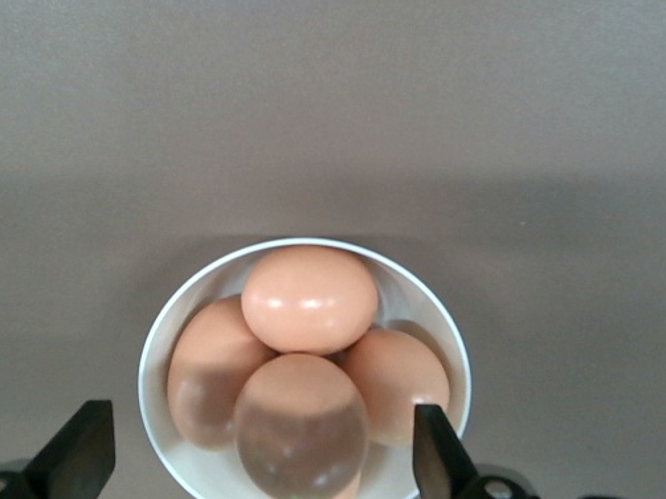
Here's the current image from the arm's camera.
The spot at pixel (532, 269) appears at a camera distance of 225 millimetres.
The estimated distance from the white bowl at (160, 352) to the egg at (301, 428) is 63 millimetres.
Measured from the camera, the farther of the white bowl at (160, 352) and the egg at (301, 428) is the white bowl.
